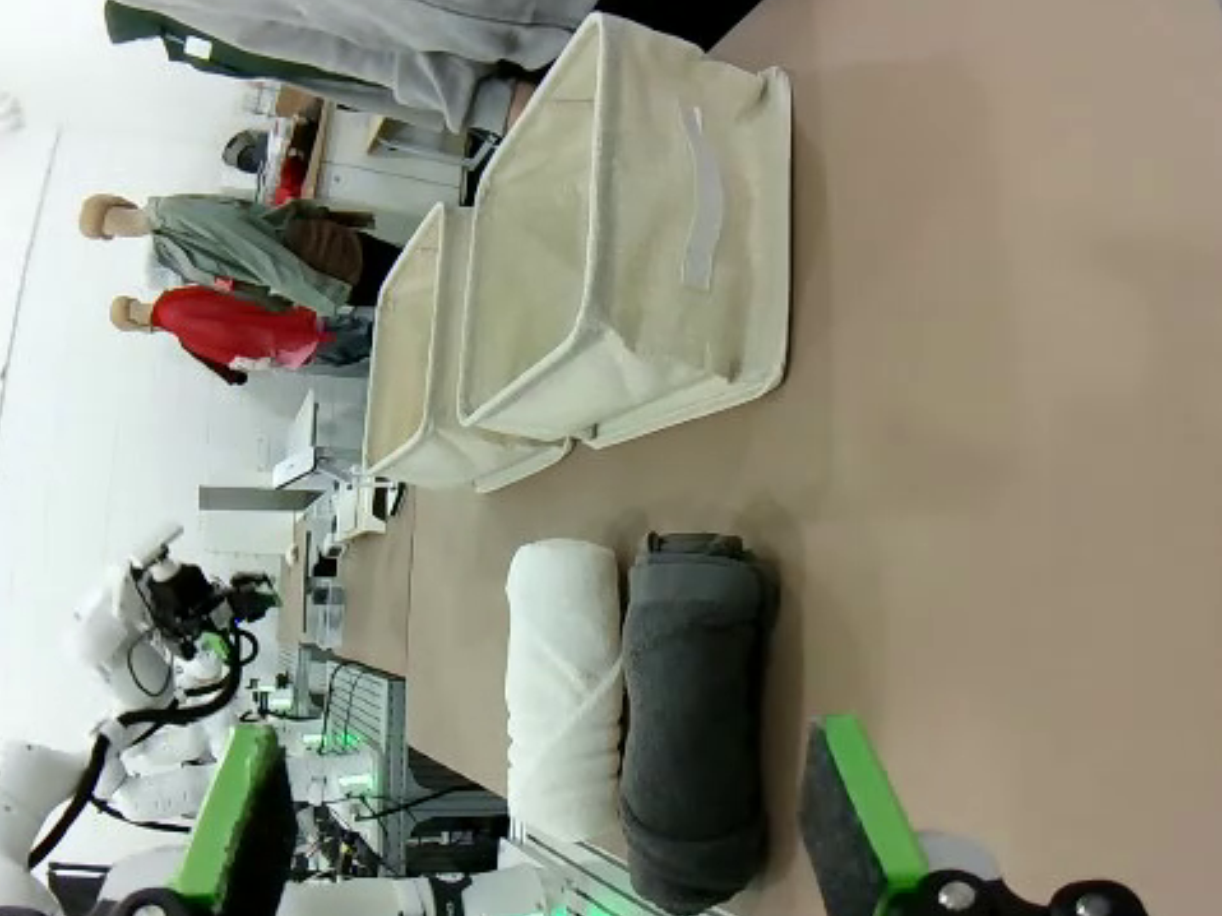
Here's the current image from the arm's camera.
How far into the scene is the dark grey towel at (700,618), counting from the camera? I need it in meters. Roughly is fine. Just the number.
0.49
How far would I have to move to get from the white towel at (565,669) to the dark grey towel at (700,618) in a straight line? I need it in meters. Roughly is fine. Just the number.
0.18
longest dimension the dark grey towel at (700,618)
I need it in meters. Roughly is fine. Just the number.
0.21
